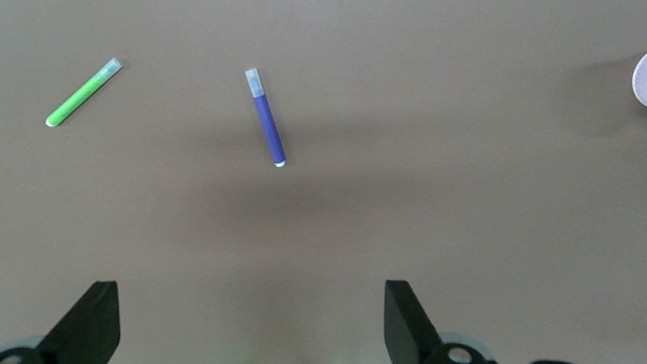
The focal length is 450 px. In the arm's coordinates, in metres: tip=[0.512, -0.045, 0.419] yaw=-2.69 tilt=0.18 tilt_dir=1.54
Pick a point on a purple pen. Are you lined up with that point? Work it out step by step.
Purple pen: pixel (252, 77)
Where the gripper would land: (300, 86)
Gap right in the picture ~ -0.062 m
Gap up in the picture ~ 0.012 m
Picture right, in the arm's axes = (cos(yaw), sin(yaw)) = (cos(-2.69), sin(-2.69)) = (-0.900, -0.436)
Picture up, in the arm's axes = (-sin(yaw), cos(yaw)) = (0.436, -0.900)
Move = gap right * picture right + gap up * picture up = -0.062 * (-0.900, -0.436) + 0.012 * (0.436, -0.900) = (0.061, 0.016) m
Goal = tip + move = (0.512, -0.045) + (0.061, 0.016) = (0.573, -0.029) m
Length of the move = sqrt(0.061**2 + 0.016**2) = 0.063 m
Lined up (within 0.02 m)? 0.063 >= 0.02, so no
